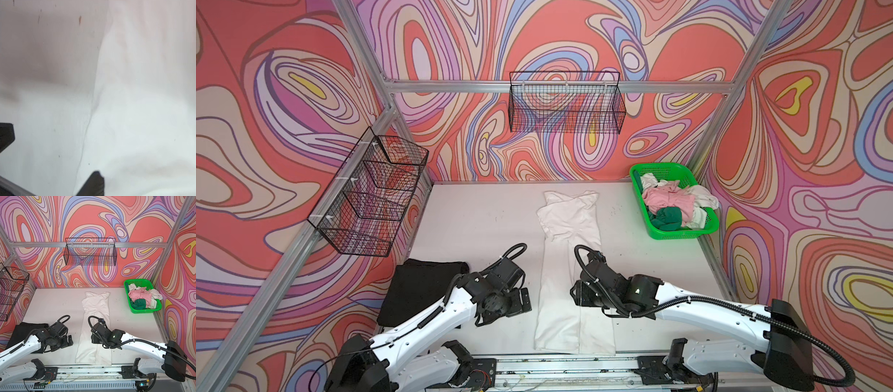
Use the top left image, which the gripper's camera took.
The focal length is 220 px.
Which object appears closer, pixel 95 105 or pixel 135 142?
pixel 135 142

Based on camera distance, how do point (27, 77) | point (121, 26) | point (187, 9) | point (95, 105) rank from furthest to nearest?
point (27, 77) → point (95, 105) → point (121, 26) → point (187, 9)

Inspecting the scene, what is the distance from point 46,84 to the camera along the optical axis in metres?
0.304

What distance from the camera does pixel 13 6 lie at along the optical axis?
330 millimetres

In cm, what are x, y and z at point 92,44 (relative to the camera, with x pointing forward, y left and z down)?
(25.0, 0.5, -5.8)

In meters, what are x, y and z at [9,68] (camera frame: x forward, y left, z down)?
(0.349, 0.119, -0.043)

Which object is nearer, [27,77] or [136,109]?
[136,109]

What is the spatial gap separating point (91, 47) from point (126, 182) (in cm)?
14.1

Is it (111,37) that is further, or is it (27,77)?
(27,77)

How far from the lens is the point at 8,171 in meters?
0.375

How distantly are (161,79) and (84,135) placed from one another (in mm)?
117

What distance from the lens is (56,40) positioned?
28.5 cm

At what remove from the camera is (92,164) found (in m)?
0.270

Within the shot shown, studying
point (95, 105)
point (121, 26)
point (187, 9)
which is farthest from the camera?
point (95, 105)

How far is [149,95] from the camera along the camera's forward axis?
8.32 inches

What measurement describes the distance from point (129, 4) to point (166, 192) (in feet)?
0.580

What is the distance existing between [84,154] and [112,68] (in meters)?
0.101

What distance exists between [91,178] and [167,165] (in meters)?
0.134

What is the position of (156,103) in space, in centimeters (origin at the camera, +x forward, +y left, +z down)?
(20.8, -5.7, 0.5)

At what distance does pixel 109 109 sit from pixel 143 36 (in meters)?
0.083

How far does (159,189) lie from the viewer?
0.217m

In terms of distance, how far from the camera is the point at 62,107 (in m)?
0.291

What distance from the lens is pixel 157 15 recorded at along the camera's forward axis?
0.195 meters
